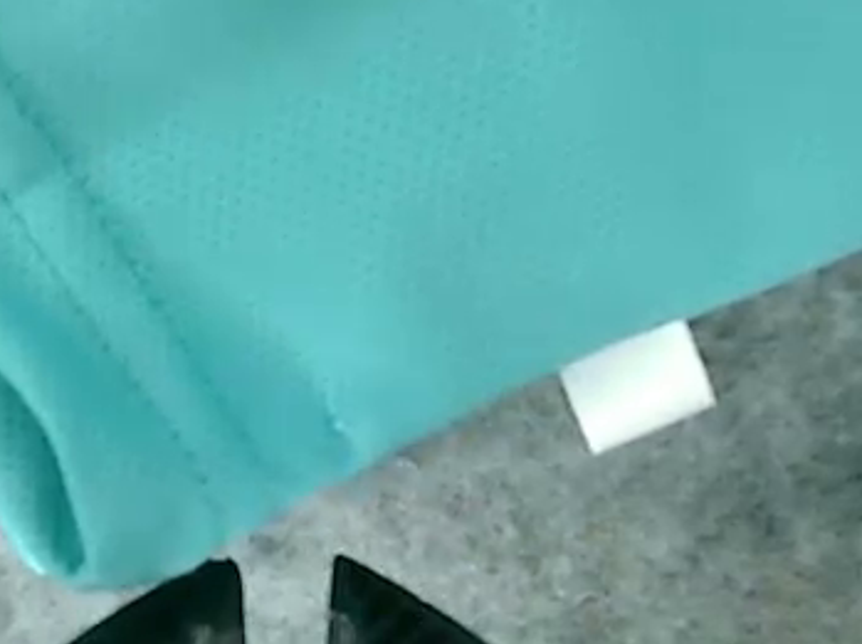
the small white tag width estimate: 15 millimeters
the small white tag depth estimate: 126 millimeters
